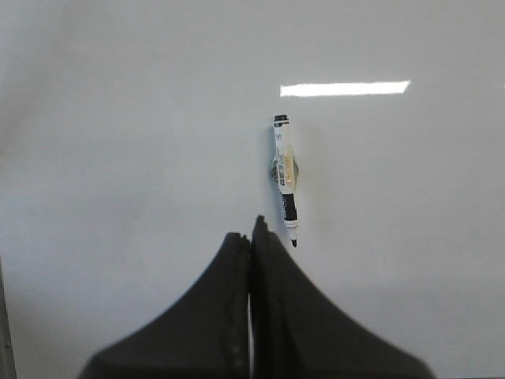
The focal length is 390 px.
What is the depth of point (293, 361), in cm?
6.2
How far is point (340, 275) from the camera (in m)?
0.423
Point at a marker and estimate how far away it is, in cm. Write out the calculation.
Location: (285, 157)
Endpoints: (278, 115), (296, 246)
Span in the image = √((296 − 278)² + (246 − 115)²) = 132 px
True span ≈ 13.9 cm
Distance = focal length × true span / span in the image = 390 × 13.9 / 132 = 41.1 cm
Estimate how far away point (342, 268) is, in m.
0.422
